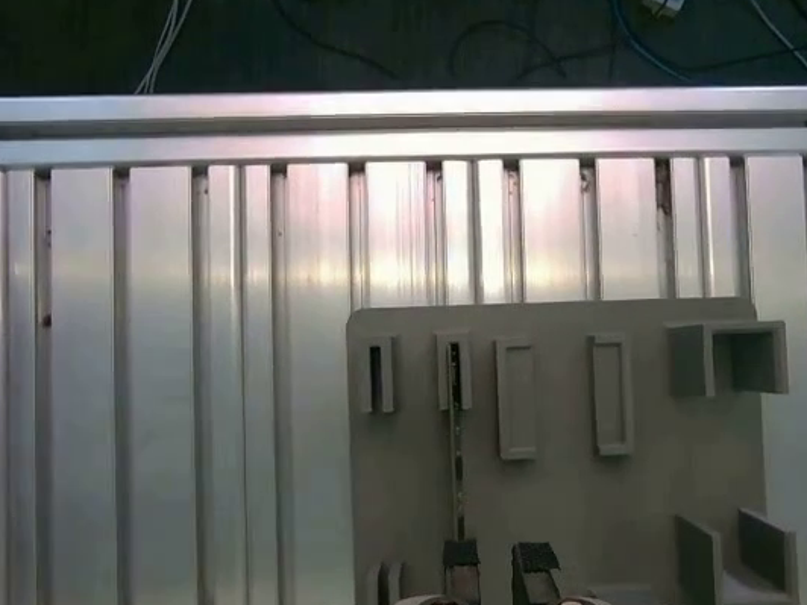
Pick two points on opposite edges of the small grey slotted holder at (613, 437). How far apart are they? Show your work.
True size ≈ 20.4 cm
Edge pixels: (354, 489), (762, 472)
Size in pixels = √((762 − 354)² + (489 − 472)²) = 408 px
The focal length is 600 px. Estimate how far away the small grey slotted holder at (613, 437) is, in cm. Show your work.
Depth = focal length × true size / size in pixels = 600 × 20.4 / 408 = 30.0 cm
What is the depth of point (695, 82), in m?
1.163
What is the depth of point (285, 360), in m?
0.305
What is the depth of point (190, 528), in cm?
29.7
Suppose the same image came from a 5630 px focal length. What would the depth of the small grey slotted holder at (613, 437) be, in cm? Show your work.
Depth = focal length × true size / size in pixels = 5630 × 20.4 / 408 = 281.5 cm
